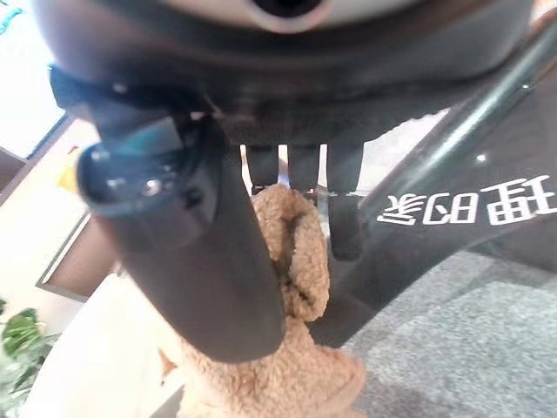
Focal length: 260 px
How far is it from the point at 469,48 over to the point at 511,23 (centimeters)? 0.6 cm
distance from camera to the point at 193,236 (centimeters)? 5.2 cm
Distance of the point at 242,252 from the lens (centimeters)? 6.0 cm
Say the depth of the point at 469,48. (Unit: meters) 0.045 m
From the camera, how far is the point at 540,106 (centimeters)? 15.6 cm
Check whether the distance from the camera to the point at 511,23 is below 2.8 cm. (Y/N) N
